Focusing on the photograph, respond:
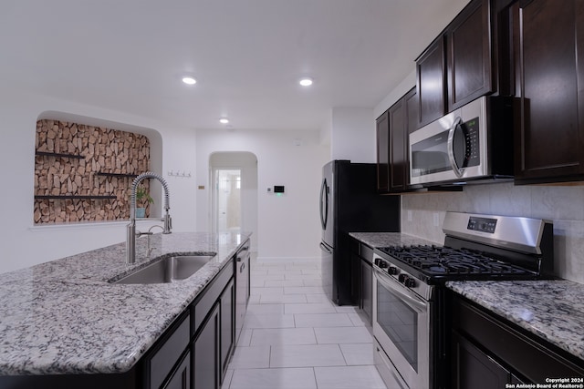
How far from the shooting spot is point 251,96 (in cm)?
343

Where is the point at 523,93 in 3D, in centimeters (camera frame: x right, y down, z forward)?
(101, -44, 116)

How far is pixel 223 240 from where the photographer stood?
241 centimetres

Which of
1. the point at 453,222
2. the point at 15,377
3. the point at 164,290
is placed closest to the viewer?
the point at 15,377

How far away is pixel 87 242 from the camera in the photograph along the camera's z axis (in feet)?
12.9

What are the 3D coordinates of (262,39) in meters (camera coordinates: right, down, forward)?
(-0.25, -1.29, 2.21)

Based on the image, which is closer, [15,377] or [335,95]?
[15,377]

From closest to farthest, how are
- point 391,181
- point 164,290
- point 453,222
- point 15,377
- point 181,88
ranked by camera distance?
point 15,377 < point 164,290 < point 453,222 < point 391,181 < point 181,88

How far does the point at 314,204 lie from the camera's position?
524 centimetres

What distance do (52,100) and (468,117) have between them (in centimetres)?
471

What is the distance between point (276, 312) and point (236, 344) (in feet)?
2.36

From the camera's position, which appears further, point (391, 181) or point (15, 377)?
point (391, 181)

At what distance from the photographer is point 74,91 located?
3.32 meters

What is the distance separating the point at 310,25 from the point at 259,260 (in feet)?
13.5

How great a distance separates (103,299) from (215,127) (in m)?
4.46

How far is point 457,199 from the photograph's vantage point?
2.16m

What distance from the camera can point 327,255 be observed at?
3293 millimetres

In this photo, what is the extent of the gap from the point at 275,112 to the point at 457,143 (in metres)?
3.07

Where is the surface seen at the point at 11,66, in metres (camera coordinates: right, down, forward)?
(-2.81, -1.29, 2.67)

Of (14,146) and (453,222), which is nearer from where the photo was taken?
(453,222)

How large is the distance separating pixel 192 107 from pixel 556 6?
3.83 metres

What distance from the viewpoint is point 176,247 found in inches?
81.2

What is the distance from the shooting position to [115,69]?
8.96 feet
